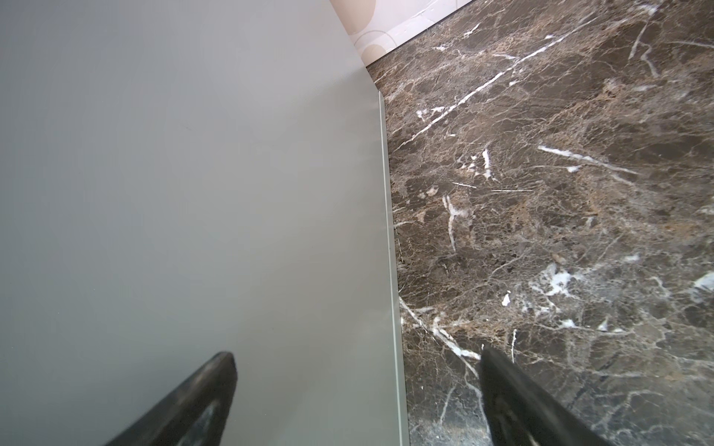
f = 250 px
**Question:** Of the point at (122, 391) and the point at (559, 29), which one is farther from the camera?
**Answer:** point at (559, 29)

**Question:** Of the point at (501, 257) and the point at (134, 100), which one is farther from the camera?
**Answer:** point at (501, 257)

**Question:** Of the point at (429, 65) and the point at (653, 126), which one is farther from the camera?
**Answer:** point at (429, 65)

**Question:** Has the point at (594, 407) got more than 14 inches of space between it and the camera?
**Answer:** nope

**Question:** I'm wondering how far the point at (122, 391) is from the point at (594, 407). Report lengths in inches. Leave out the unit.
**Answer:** 11.8

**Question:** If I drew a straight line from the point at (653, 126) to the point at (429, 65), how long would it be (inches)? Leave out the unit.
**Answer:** 11.6

